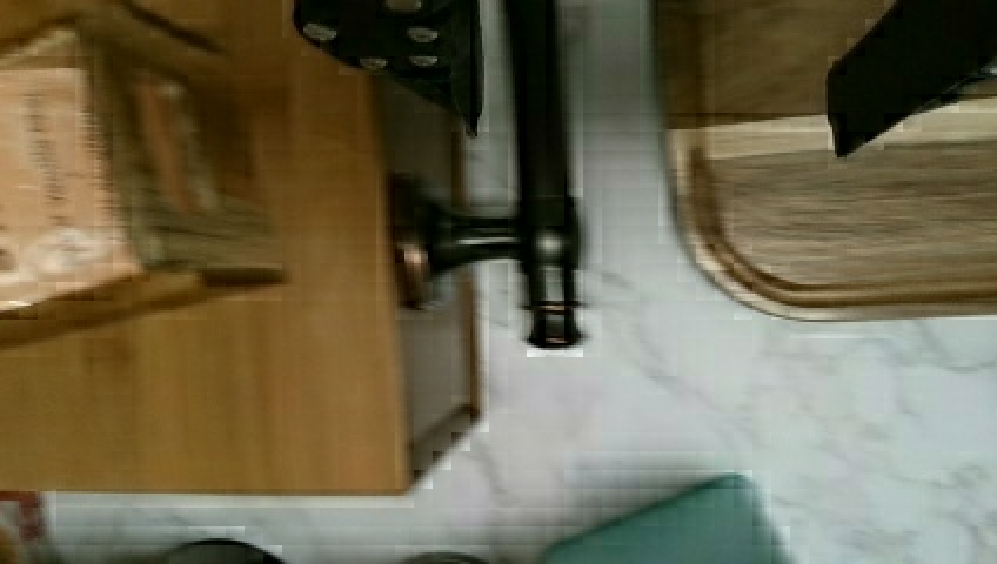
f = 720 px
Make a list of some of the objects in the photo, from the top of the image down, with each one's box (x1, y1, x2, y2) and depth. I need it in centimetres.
1. wooden tray: [658, 0, 997, 320]; 31.0 cm
2. cardboard box: [0, 9, 282, 345]; 18.0 cm
3. green plastic object: [543, 475, 790, 564]; 32.6 cm

